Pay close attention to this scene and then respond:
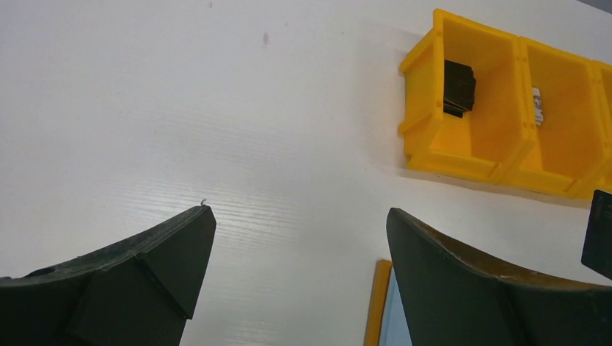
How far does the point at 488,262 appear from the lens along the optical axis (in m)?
0.081

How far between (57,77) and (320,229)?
11.92 inches

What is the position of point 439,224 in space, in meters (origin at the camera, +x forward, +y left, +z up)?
(0.381, -0.161, -0.062)

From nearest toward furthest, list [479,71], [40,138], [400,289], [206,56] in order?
1. [400,289]
2. [40,138]
3. [206,56]
4. [479,71]

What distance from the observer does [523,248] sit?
405mm

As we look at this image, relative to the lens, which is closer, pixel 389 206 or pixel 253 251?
pixel 253 251

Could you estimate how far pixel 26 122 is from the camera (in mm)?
295

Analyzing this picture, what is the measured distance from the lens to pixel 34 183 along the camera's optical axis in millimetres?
284

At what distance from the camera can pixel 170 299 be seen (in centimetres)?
10.4

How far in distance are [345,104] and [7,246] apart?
0.353 meters

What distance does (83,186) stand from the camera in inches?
11.56

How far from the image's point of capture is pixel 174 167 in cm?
31.9

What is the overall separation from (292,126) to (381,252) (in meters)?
0.173

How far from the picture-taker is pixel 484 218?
0.401 meters

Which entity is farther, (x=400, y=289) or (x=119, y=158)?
(x=119, y=158)

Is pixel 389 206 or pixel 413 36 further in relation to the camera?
pixel 413 36

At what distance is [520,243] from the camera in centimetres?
40.5

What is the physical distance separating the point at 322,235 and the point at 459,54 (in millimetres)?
298

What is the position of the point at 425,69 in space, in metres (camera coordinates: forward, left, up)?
(0.368, -0.138, 0.120)

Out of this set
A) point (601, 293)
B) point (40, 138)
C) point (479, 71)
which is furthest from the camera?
point (479, 71)

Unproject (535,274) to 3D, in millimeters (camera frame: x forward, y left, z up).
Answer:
(72, -53, -23)

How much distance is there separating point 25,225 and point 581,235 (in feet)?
2.126

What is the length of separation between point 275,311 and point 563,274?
0.381 meters
